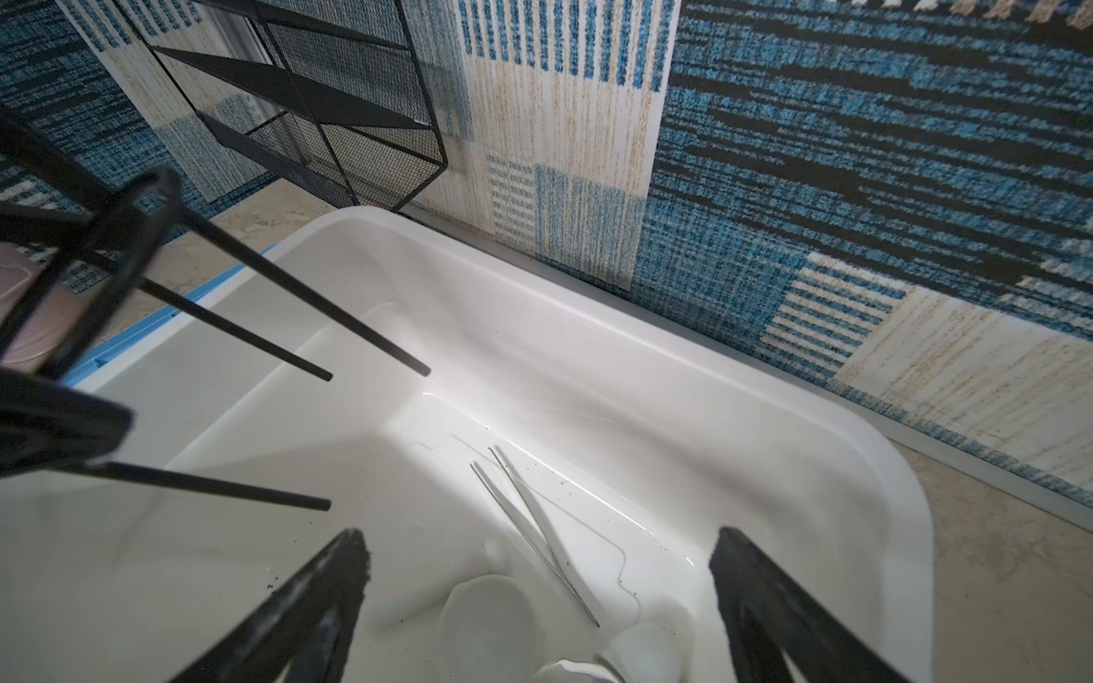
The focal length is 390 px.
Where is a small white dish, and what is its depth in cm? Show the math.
Pixel: (487, 638)
Edges: (438, 628), (536, 628)
Apparent span = 536 - 438 = 98 px
Real span ≈ 6.1 cm
Depth = focal length · real span / apparent span = 390 · 6.1 / 98 = 24.3 cm
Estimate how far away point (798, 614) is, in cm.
6.7
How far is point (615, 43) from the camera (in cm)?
29.8
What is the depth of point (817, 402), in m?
0.151
